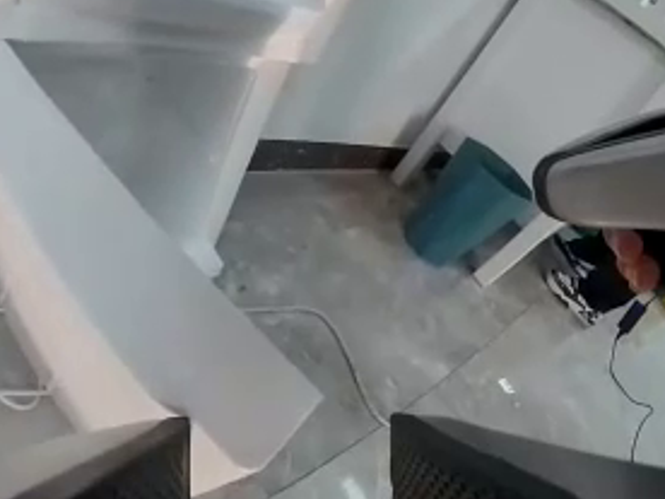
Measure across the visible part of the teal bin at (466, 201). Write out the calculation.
True size ~ 19.2 cm
Edge pixels: (433, 184), (494, 235)
Apparent size = sqrt((494 - 433)**2 + (235 - 184)**2) = 80 px
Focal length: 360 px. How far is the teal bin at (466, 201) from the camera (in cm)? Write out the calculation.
Distance = focal length * true size / apparent size = 360 * 19.2 / 80 = 86.4 cm
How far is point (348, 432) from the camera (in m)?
0.53
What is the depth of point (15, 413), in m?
0.35
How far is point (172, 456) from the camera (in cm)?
8.0
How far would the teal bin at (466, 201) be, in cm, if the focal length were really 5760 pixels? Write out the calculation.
Distance = focal length * true size / apparent size = 5760 * 19.2 / 80 = 1382.4 cm
